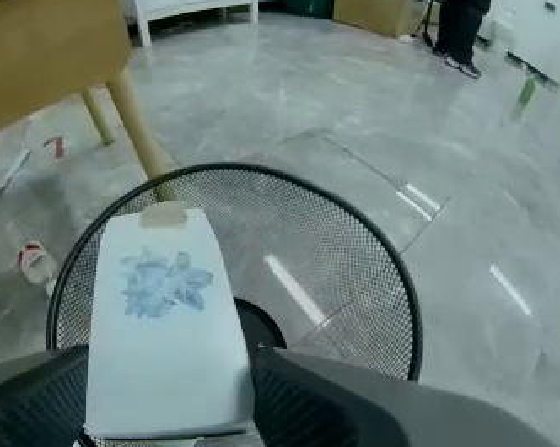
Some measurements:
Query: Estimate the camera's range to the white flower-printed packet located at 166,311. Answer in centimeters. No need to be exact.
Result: Close to 9 centimeters.
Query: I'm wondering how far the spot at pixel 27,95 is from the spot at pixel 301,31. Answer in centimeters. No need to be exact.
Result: Looks like 195 centimeters.
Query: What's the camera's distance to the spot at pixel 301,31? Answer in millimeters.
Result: Roughly 1624 millimeters from the viewpoint.
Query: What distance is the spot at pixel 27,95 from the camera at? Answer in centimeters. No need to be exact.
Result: Somewhere near 14 centimeters.
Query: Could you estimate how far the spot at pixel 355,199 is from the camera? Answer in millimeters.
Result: Its depth is about 609 millimeters.
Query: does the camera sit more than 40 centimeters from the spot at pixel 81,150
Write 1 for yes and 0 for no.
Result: 1
